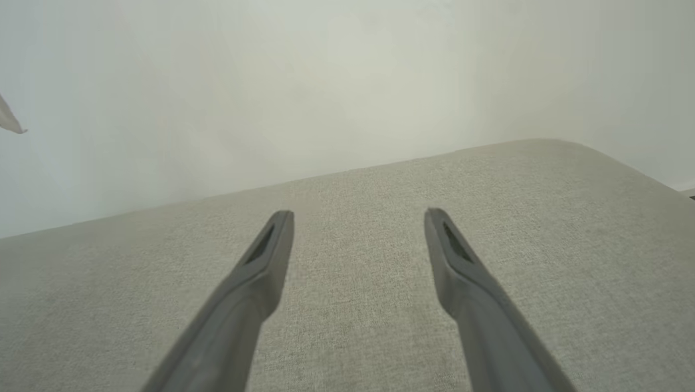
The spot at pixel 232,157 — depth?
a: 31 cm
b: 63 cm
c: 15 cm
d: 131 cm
b
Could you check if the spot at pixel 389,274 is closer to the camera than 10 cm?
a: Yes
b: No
b
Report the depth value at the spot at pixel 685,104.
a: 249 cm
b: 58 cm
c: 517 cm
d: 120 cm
b
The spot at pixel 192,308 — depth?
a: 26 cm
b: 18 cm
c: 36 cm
a
